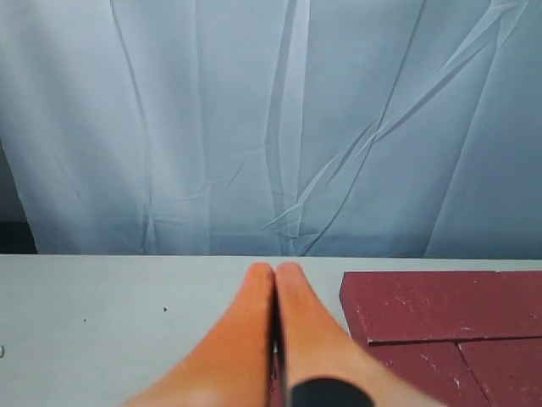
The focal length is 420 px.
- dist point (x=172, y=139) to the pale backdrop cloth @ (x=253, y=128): 12.6 cm.
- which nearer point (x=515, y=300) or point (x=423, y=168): Point (x=515, y=300).
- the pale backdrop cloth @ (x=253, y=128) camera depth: 64.4 cm.
